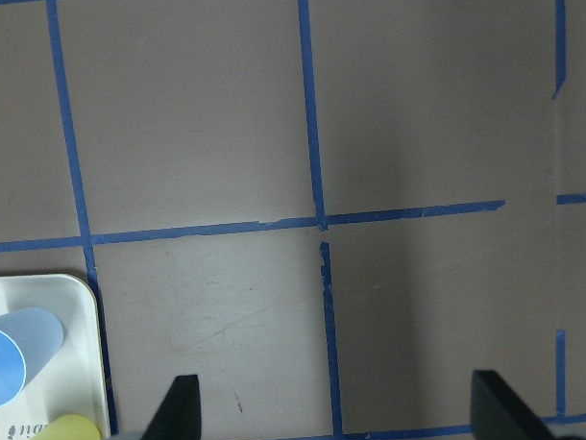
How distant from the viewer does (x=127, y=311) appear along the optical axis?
0.468m

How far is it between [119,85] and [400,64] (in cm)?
27.3

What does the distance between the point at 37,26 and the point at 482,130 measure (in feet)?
1.456

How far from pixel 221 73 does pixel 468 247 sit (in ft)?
0.992

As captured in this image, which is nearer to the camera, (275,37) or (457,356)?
(275,37)

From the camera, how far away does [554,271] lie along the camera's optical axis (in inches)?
17.95

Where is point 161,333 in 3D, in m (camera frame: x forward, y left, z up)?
(0.471, 0.138, -0.120)

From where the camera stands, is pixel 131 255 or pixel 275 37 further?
pixel 131 255

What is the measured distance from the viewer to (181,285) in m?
0.464

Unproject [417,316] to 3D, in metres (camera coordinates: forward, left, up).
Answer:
(0.464, -0.130, -0.101)

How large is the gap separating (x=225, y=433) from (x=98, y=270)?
22.2 centimetres

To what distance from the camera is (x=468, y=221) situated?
1.477ft

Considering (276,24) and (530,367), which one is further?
(530,367)

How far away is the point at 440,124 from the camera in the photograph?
438 millimetres

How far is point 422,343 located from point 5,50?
1.676ft

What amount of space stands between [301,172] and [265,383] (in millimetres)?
228

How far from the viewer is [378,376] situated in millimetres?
474

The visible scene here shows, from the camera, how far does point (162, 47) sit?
43.2 cm

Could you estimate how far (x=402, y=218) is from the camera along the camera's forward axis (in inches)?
17.76

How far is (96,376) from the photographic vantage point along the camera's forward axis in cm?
47.4

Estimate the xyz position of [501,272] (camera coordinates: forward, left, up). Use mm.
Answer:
(457, -216, -54)
